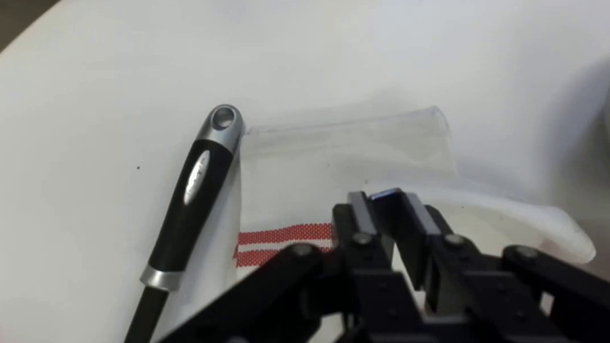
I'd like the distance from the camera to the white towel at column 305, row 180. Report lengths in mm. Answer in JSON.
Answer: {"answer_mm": 270}
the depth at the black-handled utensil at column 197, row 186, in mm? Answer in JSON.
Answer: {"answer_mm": 263}
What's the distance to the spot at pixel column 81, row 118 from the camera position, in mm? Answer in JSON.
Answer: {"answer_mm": 304}
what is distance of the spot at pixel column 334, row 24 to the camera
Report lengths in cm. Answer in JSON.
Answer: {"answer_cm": 31.8}
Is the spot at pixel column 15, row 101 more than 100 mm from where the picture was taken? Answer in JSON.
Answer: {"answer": true}
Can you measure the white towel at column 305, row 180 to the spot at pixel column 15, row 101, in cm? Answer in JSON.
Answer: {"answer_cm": 22.4}
